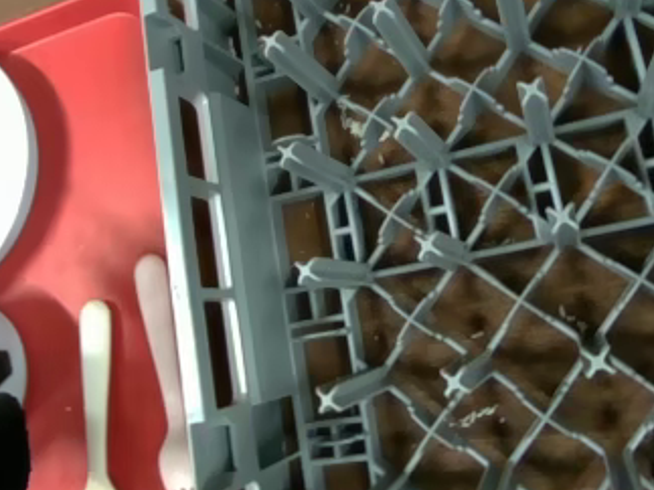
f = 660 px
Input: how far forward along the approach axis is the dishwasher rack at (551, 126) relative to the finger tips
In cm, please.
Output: about 22.6 centimeters
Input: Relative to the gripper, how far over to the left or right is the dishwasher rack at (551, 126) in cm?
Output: right: 10.0 centimeters
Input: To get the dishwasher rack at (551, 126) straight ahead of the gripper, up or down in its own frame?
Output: down
